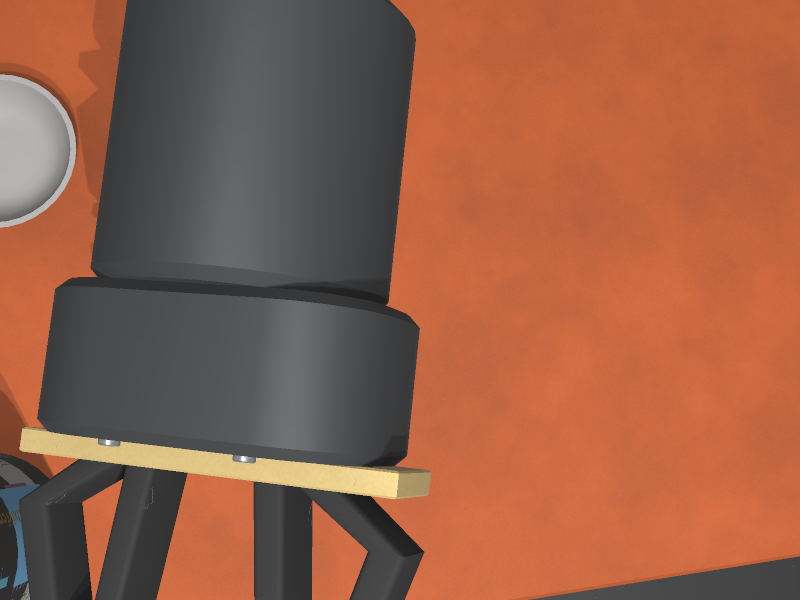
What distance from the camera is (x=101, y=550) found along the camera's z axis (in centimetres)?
55.1

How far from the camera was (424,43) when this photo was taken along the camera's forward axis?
1.950 feet

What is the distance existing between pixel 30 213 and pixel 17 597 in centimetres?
19.4

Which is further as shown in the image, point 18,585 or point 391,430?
point 18,585

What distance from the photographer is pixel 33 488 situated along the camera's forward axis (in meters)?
0.512

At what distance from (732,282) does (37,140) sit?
0.384 meters

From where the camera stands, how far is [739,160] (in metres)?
0.594

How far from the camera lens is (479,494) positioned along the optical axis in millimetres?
564

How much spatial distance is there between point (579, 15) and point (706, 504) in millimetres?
278

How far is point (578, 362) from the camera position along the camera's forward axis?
1.888ft

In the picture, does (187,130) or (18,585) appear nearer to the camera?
(187,130)

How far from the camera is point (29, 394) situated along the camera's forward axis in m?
0.559

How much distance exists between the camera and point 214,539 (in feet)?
1.819

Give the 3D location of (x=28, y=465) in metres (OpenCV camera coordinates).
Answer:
(-0.189, 0.084, 0.542)

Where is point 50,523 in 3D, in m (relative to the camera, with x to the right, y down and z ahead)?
(-0.085, 0.054, 0.260)

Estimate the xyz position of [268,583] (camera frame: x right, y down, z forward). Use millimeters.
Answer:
(-29, 63, 237)

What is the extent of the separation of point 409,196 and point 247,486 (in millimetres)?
178

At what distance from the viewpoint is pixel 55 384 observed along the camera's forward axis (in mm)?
241

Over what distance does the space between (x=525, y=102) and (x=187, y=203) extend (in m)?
0.394

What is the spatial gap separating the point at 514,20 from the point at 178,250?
0.416m
